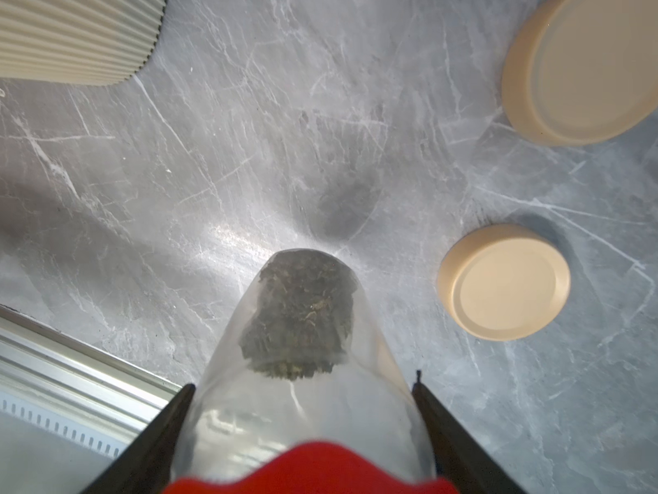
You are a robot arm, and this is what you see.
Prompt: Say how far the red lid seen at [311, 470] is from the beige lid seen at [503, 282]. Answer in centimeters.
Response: 20.1 cm

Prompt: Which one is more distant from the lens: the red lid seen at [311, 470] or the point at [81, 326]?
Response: the point at [81, 326]

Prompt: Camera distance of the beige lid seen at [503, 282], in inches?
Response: 8.3 in

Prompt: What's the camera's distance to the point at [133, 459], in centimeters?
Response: 6.1 cm

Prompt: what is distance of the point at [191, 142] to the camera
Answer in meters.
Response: 0.197 m

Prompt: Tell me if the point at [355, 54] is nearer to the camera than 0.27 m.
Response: yes

